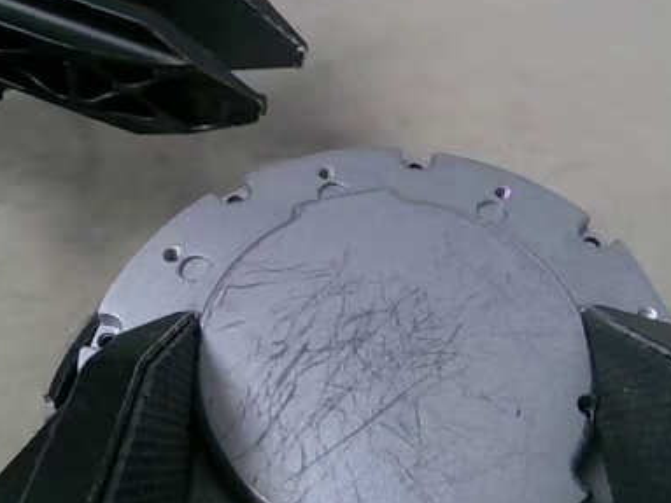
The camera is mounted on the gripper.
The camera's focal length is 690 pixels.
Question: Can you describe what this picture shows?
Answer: A scratched, round grey metal part with small holes and notches around its rim sits between black gripper fingers, with another black piece at the upper left and a plain beige surface behind.

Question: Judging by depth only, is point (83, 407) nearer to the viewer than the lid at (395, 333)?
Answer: Yes

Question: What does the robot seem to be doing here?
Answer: Handling a round metal part

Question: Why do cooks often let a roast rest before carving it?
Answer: Resting helps the meat hold on to its juices when it is cut.

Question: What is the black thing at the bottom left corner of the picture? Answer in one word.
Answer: Gripper

